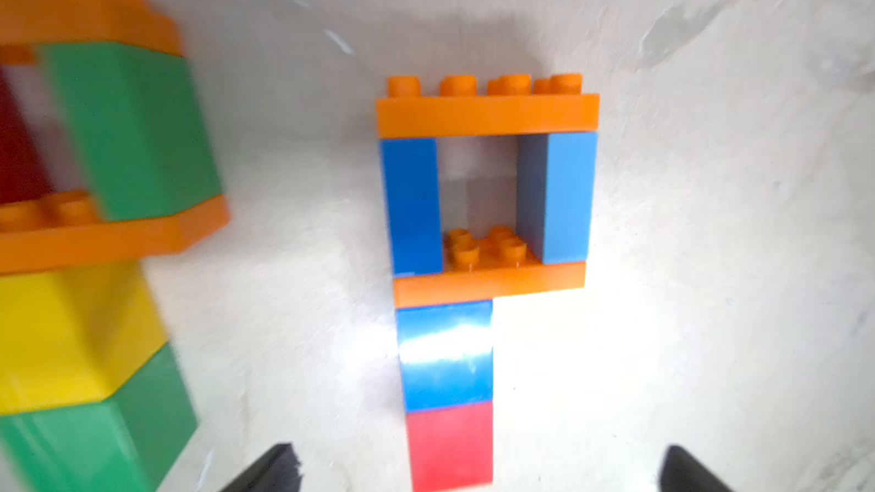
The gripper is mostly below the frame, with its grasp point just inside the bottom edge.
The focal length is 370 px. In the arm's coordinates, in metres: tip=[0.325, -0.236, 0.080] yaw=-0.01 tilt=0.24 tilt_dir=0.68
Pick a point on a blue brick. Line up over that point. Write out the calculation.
Blue brick: at (444, 333)
Going straight down, the gripper lands at: (461, 380)
Gap right in the image: about -0.006 m
Gap up in the image: about 0.018 m
Image right, in the arm's axes = (cos(yaw), sin(yaw)) = (cos(-0.01), sin(-0.01)) = (1.000, -0.010)
Image up, in the arm's axes = (-sin(yaw), cos(yaw)) = (0.010, 1.000)
Move = gap right * image right + gap up * image up = -0.006 * (1.000, -0.010) + 0.018 * (0.010, 1.000) = (-0.006, 0.018) m
Goal = tip + move = (0.325, -0.236) + (-0.006, 0.018) = (0.319, -0.218) m
Length of the move = sqrt((-0.006)^2 + 0.018^2) = 0.019 m
Already lined up (within 0.02 m)? 0.019 < 0.02, so yes
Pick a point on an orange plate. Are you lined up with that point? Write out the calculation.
Orange plate: at (44, 246)
Going straight down, the gripper lands at: (461, 380)
Gap right in the image: about -0.103 m
Gap up in the image: about 0.052 m
Image right, in the arm's axes = (cos(yaw), sin(yaw)) = (cos(-0.01), sin(-0.01)) = (1.000, -0.010)
Image up, in the arm's axes = (-sin(yaw), cos(yaw)) = (0.010, 1.000)
Move = gap right * image right + gap up * image up = -0.103 * (1.000, -0.010) + 0.052 * (0.010, 1.000) = (-0.102, 0.053) m
Goal = tip + move = (0.325, -0.236) + (-0.102, 0.053) = (0.223, -0.183) m
Length of the move = sqrt((-0.102)^2 + 0.053^2) = 0.115 m
Lined up (within 0.02 m)? 0.115 >= 0.02, so no
